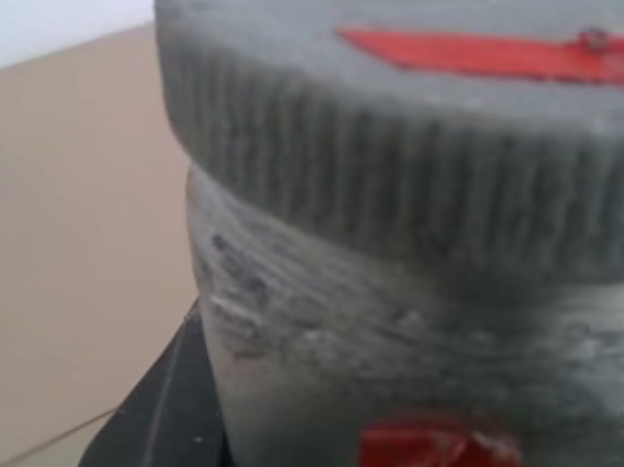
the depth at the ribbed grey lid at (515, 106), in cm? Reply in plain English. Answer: The ribbed grey lid at (515, 106) lies at roughly 4.8 cm from the camera.
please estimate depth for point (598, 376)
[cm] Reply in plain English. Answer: Looking through the camera, point (598, 376) is about 5.4 cm away.
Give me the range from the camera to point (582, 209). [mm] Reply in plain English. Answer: The estimated depth of point (582, 209) from the camera is 49 mm.
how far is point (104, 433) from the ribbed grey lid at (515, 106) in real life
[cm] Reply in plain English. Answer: The 3D distance between the ribbed grey lid at (515, 106) and point (104, 433) comes to 4.4 cm.
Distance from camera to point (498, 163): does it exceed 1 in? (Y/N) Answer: Y
